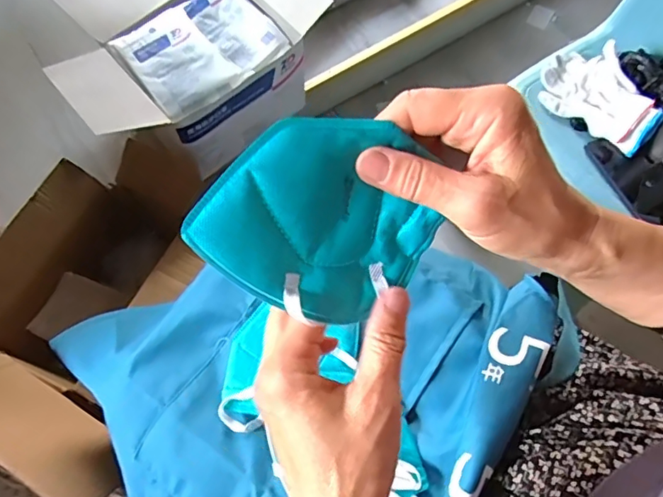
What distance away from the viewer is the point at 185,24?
2.632 ft

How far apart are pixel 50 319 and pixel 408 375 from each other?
637 millimetres

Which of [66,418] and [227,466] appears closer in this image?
[227,466]

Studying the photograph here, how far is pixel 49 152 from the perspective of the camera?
912mm

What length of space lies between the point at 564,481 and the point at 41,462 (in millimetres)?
523

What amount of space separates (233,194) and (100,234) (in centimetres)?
68.5

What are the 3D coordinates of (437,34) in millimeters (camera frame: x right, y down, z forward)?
(228, -461, 1118)

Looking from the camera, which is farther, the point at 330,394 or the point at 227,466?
the point at 227,466

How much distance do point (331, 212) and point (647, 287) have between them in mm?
180

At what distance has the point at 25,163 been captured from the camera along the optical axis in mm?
904

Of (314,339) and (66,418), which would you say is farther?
(66,418)

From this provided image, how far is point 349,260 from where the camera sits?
0.896 feet

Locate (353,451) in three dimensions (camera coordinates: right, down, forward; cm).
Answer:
(1.0, 9.5, 24.3)

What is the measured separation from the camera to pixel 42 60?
98.4cm

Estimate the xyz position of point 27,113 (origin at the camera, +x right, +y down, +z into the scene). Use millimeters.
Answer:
(-538, -239, 927)

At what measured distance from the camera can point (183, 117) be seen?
76.8 cm

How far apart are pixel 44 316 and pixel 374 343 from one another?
72.2cm

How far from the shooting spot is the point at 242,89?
80.4 cm

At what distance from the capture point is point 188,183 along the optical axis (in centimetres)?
89.8

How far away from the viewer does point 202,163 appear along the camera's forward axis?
91.6 centimetres

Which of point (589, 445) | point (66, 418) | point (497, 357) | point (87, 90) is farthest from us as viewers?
point (87, 90)

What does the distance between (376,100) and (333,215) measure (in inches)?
37.76

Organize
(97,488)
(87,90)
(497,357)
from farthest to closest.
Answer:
1. (87,90)
2. (97,488)
3. (497,357)
